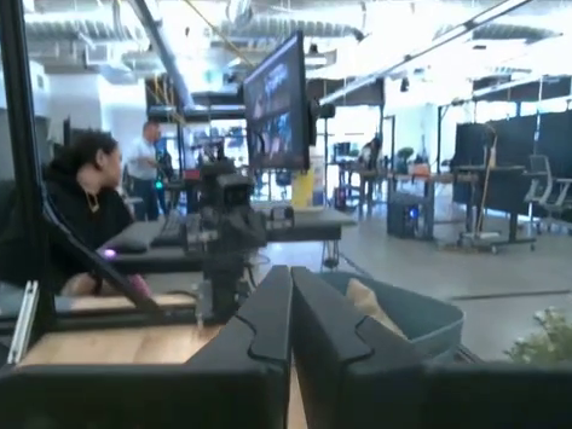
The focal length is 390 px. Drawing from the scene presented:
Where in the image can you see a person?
(84, 195)

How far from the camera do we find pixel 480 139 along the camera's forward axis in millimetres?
4519

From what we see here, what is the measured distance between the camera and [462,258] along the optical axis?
12.908ft

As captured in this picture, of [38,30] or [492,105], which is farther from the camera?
[492,105]

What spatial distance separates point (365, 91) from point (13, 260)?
16.761 ft

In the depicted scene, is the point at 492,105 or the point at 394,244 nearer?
the point at 394,244

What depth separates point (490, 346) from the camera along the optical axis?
230.4cm

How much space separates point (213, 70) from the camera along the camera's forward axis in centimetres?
496.9

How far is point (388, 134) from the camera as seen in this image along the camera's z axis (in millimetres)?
5294

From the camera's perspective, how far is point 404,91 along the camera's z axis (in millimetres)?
5213

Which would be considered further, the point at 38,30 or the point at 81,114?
the point at 81,114

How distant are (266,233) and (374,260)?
136.08 inches

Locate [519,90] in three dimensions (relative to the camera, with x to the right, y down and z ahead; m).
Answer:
(2.990, -1.603, 5.253)

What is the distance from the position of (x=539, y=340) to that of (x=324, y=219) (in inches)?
33.14

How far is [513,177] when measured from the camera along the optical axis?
4434 mm

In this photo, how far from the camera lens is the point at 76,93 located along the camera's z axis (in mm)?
4528

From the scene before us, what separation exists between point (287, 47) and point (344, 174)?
4.156 meters

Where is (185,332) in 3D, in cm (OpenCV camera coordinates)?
(-19.6, 23.0, 74.4)
